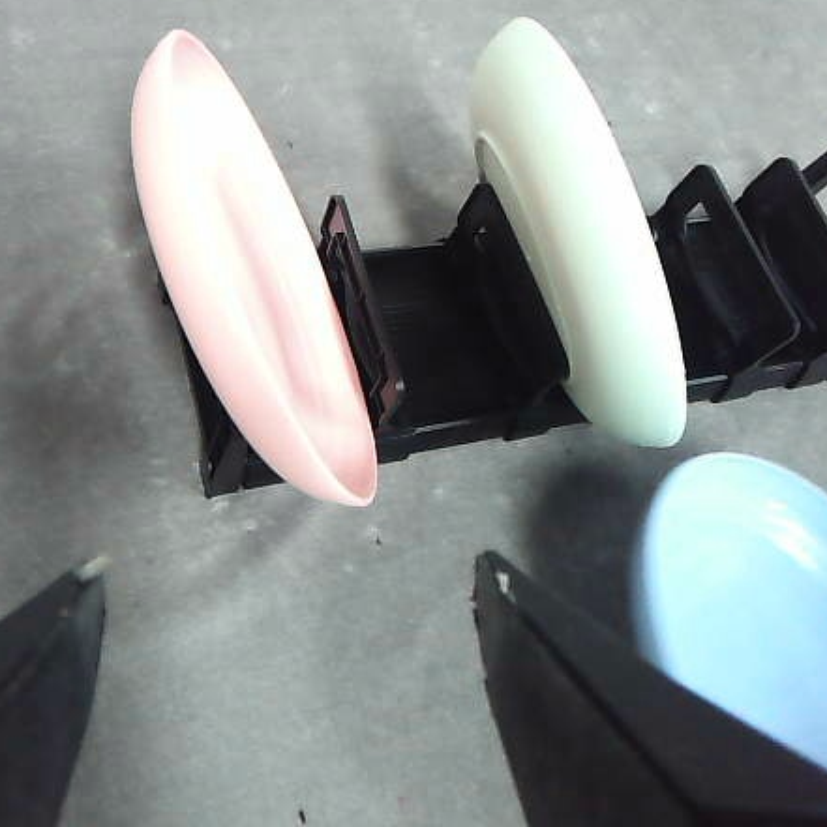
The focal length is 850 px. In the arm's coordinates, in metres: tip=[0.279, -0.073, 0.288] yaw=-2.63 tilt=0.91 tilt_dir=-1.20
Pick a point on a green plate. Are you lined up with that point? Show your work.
Green plate: at (578, 229)
Spot straight below the gripper: (178, 782)
Offset right in the image ≈ 0.122 m
Offset up in the image ≈ 0.166 m
Image right, in the arm's axes = (cos(yaw), sin(yaw)) = (cos(-2.63), sin(-2.63)) = (-0.872, -0.490)
Image up, in the arm's axes = (-sin(yaw), cos(yaw)) = (0.490, -0.872)
Move = offset right × image right + offset up × image up = 0.122 × (-0.872, -0.490) + 0.166 × (0.490, -0.872) = (-0.025, -0.205) m
New position = tip + move = (0.279, -0.073) + (-0.025, -0.205) = (0.254, -0.278) m
Length of the move = √((-0.025)² + (-0.205)²) = 0.207 m
Lined up (within 0.02 m)? 0.207 ≥ 0.02, so no
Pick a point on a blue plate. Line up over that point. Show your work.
Blue plate: at (775, 604)
Spot straight below the gripper: (178, 782)
Offset right in the image ≈ 0.282 m
Offset up in the image ≈ 0.081 m
Image right, in the arm's axes = (cos(yaw), sin(yaw)) = (cos(-2.63), sin(-2.63)) = (-0.872, -0.490)
Image up, in the arm's axes = (-sin(yaw), cos(yaw)) = (0.490, -0.872)
Move = offset right × image right + offset up × image up = 0.282 × (-0.872, -0.490) + 0.081 × (0.490, -0.872) = (-0.206, -0.209) m
New position = tip + move = (0.279, -0.073) + (-0.206, -0.209) = (0.073, -0.282) m
Length of the move = √((-0.206)² + (-0.209)²) = 0.293 m
Lined up before the move (within 0.02 m)? 0.293 ≥ 0.02, so no
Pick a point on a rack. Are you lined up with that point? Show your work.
Rack: at (428, 329)
Spot straight below the gripper: (178, 782)
Offset right in the image ≈ 0.119 m
Offset up in the image ≈ 0.221 m
Image right, in the arm's axes = (cos(yaw), sin(yaw)) = (cos(-2.63), sin(-2.63)) = (-0.872, -0.490)
Image up, in the arm's axes = (-sin(yaw), cos(yaw)) = (0.490, -0.872)
Move = offset right × image right + offset up × image up = 0.119 × (-0.872, -0.490) + 0.221 × (0.490, -0.872) = (0.005, -0.251) m
New position = tip + move = (0.279, -0.073) + (0.005, -0.251) = (0.284, -0.324) m
Length of the move = √(0.005² + (-0.251)²) = 0.251 m
Lined up (within 0.02 m)? 0.251 ≥ 0.02, so no
